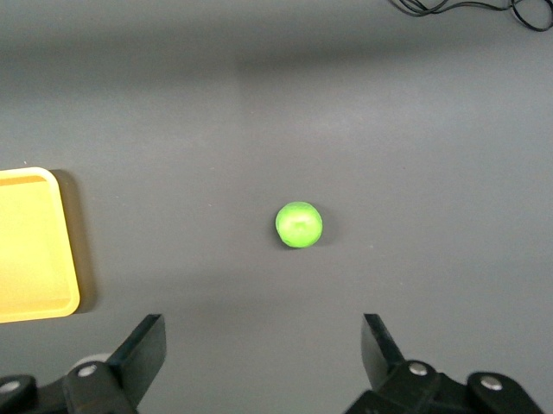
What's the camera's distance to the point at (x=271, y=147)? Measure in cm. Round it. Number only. 57
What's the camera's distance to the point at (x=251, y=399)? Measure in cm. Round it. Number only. 63
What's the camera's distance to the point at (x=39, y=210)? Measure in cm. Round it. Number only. 59
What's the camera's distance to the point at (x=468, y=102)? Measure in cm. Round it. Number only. 56
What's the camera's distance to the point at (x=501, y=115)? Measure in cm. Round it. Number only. 56
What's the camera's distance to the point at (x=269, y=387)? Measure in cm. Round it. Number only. 62
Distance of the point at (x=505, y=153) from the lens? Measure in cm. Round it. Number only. 56
